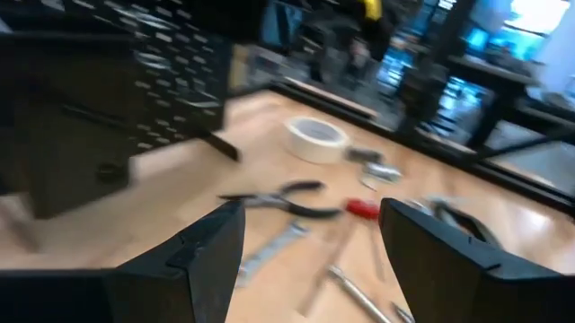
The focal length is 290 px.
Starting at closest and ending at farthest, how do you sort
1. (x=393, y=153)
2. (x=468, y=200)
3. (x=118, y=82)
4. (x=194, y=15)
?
(x=118, y=82) < (x=194, y=15) < (x=468, y=200) < (x=393, y=153)

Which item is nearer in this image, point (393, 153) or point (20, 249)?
point (20, 249)

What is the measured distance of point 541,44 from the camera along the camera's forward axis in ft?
9.655

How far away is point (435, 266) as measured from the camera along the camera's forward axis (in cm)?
7.4

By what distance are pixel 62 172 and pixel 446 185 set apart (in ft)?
1.924

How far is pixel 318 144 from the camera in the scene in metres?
0.481

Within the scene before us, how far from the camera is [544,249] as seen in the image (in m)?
0.447

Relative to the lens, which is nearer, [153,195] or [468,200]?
[153,195]

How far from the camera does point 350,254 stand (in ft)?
1.109

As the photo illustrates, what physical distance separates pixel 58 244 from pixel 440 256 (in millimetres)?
312

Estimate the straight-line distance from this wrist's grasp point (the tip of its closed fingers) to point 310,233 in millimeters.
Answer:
251

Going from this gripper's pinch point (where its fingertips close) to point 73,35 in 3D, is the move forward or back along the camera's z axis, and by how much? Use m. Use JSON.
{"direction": "forward", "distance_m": 0.071}

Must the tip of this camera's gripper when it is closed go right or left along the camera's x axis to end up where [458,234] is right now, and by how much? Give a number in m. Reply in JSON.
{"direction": "right", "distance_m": 0.035}

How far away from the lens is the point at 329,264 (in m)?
0.318

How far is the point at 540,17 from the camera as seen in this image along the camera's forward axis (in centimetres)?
290.1

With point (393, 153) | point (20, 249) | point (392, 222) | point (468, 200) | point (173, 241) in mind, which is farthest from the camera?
point (393, 153)

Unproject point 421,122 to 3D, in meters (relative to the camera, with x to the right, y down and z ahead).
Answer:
(0.299, -0.095, 0.656)

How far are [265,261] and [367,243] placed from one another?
0.448ft

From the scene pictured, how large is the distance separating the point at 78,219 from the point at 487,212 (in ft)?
1.964

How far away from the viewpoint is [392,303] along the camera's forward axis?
291 mm

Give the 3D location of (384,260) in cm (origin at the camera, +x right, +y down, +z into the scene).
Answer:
(11.1, 11.4, 34.3)

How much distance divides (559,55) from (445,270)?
13.209 ft

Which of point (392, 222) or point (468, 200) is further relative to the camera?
point (468, 200)

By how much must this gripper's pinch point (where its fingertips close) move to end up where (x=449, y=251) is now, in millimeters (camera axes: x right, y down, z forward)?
(28, 2, -41)

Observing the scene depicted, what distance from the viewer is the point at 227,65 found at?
421 millimetres

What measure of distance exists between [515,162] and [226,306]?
2.914ft

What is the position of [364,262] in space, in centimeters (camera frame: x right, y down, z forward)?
(8.5, 11.2, 33.2)
